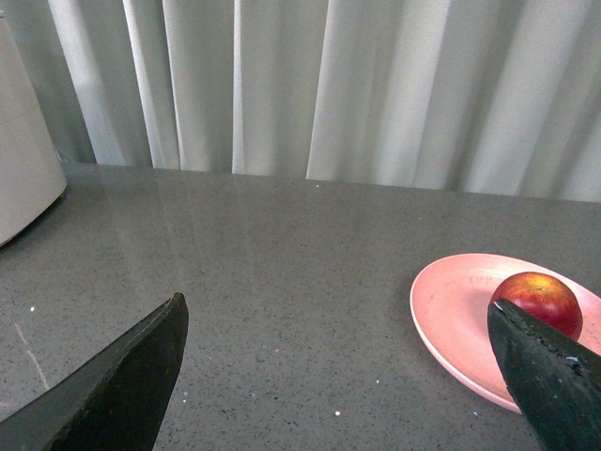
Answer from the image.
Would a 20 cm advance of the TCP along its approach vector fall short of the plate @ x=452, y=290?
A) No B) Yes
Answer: B)
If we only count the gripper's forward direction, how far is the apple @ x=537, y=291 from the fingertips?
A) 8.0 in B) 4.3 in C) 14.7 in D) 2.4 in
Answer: A)
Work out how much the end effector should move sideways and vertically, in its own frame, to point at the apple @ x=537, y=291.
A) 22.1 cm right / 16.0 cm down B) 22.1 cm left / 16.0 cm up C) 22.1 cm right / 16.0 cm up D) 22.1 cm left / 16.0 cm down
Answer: A)
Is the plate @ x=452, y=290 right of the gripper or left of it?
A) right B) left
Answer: A)
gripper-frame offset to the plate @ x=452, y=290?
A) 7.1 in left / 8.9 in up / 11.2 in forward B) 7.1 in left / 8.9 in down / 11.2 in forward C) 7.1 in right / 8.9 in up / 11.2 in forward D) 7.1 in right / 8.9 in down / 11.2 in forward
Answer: D)
